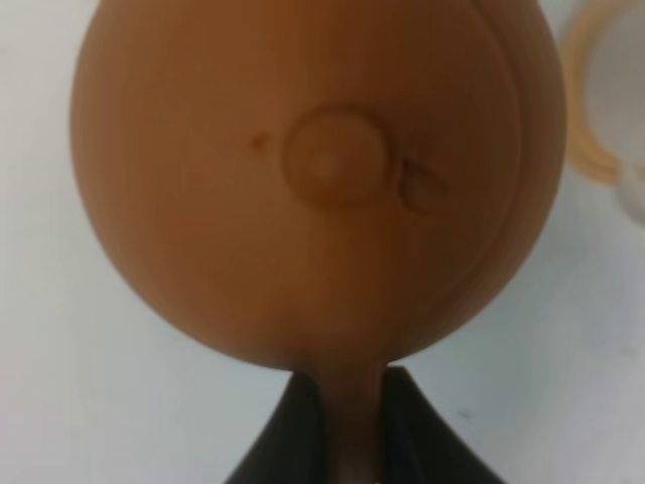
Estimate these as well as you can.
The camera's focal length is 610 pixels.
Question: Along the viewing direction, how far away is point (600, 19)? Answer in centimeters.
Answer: 20.6 centimeters.

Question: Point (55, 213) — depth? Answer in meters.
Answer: 0.178 meters.

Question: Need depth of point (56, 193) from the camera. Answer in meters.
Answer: 0.176 meters.

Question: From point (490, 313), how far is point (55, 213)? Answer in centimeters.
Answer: 15.7 centimeters.

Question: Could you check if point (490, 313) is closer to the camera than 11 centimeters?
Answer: No.

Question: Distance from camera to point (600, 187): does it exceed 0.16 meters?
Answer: Yes.

